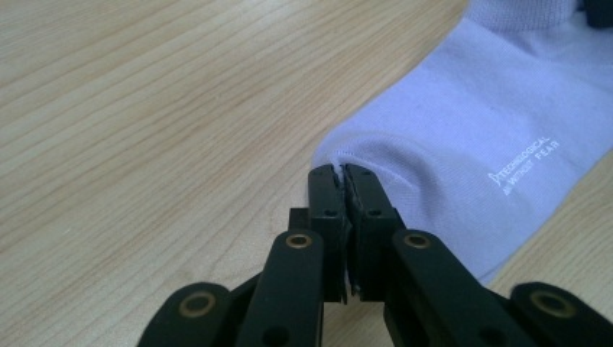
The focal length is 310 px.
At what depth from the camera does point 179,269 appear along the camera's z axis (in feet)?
0.380

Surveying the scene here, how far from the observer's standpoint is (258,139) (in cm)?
13.8

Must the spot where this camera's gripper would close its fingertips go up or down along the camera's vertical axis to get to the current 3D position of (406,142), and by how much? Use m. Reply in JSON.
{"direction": "up", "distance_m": 0.018}

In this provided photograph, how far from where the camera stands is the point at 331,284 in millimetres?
77

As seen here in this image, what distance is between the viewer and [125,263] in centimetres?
11.6

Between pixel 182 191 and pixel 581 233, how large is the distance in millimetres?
161

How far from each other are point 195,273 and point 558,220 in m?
0.143

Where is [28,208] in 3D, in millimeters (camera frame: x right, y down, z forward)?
(-110, 14, 123)

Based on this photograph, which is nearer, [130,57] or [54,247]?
[54,247]

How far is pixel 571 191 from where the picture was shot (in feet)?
0.405

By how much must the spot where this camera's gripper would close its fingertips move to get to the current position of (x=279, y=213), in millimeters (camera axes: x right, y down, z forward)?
(-20, 8, 11)

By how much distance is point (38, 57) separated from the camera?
15.1 centimetres

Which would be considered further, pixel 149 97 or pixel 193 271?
pixel 149 97

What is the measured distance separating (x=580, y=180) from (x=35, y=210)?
21.7 cm

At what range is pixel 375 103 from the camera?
0.466 ft

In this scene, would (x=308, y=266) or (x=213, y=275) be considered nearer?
(x=308, y=266)

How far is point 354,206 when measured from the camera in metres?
0.082

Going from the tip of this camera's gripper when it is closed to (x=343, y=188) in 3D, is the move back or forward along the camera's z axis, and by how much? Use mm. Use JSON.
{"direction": "back", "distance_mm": 17}

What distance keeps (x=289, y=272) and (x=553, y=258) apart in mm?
115

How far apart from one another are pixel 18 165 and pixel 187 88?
0.076 meters

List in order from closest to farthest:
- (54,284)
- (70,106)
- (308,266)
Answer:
(308,266)
(54,284)
(70,106)

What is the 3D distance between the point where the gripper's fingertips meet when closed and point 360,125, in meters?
0.032

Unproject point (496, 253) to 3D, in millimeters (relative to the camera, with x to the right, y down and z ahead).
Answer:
(60, 25, 99)

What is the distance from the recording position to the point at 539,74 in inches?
5.31

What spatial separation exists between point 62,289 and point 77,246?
0.015m

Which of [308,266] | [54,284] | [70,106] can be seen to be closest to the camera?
[308,266]

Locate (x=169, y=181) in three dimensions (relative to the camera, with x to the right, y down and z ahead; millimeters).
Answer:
(-56, 3, 129)
